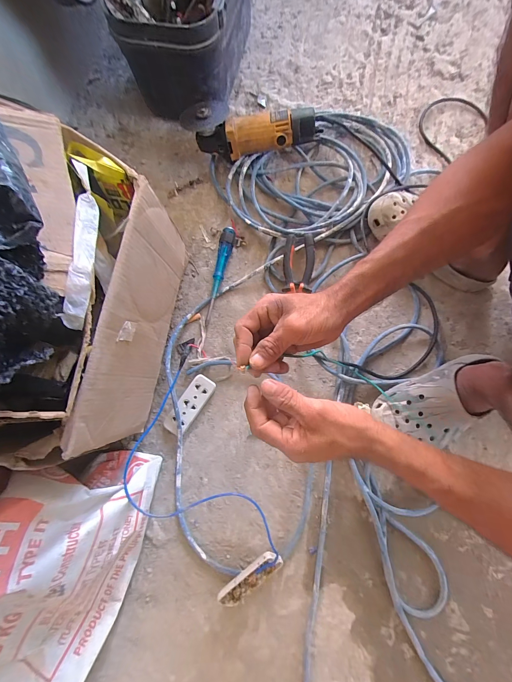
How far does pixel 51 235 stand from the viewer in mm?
297

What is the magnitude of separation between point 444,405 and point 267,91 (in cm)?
73.9

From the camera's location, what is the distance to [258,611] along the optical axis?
1.440 feet

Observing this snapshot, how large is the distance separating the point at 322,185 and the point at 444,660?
0.829 metres

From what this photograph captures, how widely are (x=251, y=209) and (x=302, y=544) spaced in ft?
2.049

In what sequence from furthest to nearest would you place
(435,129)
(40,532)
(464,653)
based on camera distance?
1. (435,129)
2. (464,653)
3. (40,532)

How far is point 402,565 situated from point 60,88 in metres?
1.083

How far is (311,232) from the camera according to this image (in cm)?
53.2

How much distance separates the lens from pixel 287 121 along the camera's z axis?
522 mm

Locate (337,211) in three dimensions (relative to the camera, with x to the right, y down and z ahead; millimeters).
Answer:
(159, -255, 545)

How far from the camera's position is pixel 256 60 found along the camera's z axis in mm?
641

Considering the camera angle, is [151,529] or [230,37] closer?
[151,529]

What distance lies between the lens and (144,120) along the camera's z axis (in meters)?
0.612

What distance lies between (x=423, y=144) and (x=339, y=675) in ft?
3.176

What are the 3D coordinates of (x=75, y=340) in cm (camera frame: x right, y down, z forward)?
(-21.9, -0.1, 33.7)

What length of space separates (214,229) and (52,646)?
0.710 m

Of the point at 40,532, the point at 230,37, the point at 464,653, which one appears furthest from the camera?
the point at 230,37

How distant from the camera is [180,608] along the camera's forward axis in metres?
0.441

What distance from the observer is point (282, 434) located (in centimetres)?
27.0

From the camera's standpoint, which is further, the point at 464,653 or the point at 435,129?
the point at 435,129

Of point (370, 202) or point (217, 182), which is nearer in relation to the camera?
point (370, 202)

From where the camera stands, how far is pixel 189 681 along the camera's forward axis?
418mm

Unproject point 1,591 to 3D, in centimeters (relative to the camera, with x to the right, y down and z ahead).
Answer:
(-27.2, 26.7, 29.6)
